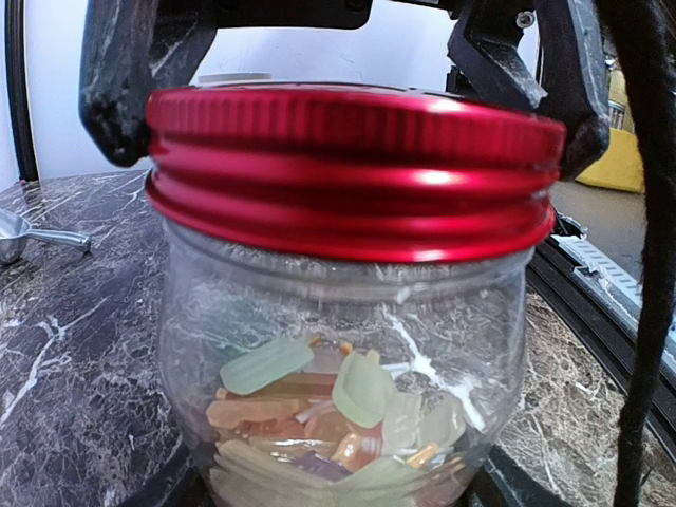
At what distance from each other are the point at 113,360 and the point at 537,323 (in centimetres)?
25.7

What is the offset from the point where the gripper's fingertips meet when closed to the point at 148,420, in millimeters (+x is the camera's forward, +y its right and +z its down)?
(45, -84, 20)

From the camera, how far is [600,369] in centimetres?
16.7

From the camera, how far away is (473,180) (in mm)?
42

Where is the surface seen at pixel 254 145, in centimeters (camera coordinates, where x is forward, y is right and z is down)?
(4.1, -0.9, -1.3)

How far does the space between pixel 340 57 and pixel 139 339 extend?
20.68 inches

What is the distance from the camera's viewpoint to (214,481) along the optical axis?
63mm

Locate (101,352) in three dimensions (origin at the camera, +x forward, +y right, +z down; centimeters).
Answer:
(17.2, -12.8, 5.5)

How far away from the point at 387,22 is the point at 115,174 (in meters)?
0.501

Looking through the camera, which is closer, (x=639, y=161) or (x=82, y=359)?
(x=82, y=359)

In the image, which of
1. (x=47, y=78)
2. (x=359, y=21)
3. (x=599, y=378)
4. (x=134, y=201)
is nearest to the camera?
(x=359, y=21)

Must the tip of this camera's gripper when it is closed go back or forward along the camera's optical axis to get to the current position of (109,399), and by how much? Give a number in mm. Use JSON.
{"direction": "forward", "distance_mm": 52}

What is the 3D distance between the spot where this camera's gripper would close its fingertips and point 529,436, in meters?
0.103

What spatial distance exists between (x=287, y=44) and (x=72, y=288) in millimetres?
484

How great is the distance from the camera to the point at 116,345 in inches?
6.98

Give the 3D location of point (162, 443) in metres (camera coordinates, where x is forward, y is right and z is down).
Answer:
(0.129, -0.071, 0.080)

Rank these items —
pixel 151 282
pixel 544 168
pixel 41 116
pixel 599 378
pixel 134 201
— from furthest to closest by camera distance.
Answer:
pixel 41 116, pixel 134 201, pixel 151 282, pixel 599 378, pixel 544 168

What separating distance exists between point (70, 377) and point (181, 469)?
13.3 centimetres

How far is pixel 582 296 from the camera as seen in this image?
0.774 ft

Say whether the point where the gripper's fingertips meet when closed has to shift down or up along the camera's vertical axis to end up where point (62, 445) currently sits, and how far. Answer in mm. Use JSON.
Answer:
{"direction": "down", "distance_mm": 31}

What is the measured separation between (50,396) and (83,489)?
0.061 meters

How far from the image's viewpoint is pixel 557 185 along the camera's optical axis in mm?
522

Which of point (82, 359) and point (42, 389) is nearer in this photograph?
point (42, 389)

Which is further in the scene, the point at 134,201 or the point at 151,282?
the point at 134,201

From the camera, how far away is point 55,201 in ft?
1.272

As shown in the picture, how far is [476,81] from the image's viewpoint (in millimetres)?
87

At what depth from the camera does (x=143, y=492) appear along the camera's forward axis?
5.8 centimetres
